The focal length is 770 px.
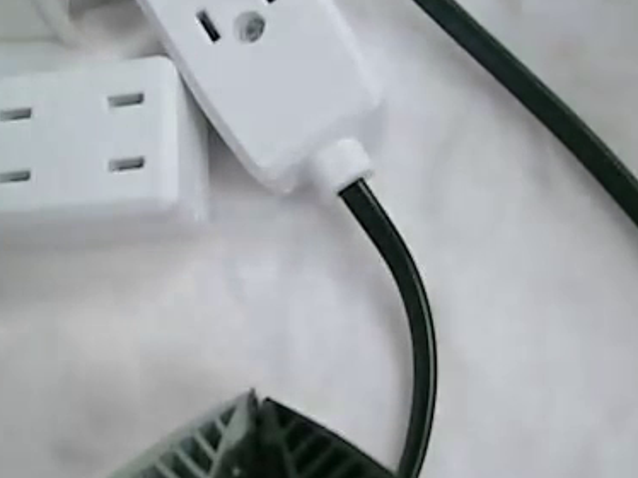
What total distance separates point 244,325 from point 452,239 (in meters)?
0.043

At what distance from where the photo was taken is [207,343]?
14.7 cm

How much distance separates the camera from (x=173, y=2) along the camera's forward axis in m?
0.141

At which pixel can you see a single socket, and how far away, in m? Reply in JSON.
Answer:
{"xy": [255, 40], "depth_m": 0.139}

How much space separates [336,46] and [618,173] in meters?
0.055

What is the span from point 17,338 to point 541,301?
10.3 cm

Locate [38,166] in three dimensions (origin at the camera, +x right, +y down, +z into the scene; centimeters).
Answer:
(-5.0, -1.3, 13.7)

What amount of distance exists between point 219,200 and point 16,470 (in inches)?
2.60

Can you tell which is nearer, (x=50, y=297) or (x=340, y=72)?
(x=340, y=72)

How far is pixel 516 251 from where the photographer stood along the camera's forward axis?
0.466ft

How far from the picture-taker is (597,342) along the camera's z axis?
13.6 centimetres

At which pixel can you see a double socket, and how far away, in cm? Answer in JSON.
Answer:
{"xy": [74, 151], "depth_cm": 13.7}

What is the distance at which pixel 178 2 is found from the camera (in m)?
0.141

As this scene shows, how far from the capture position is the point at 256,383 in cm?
14.4

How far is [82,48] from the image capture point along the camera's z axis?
0.555 feet

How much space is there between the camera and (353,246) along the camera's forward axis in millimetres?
147

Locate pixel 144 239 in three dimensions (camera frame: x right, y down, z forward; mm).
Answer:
(-34, 0, 151)
